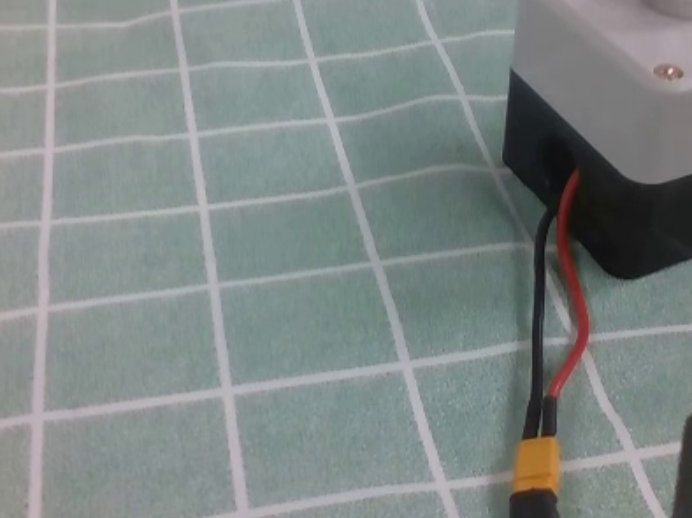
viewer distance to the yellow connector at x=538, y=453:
25.3 centimetres.
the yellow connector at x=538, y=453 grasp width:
1.0 centimetres.
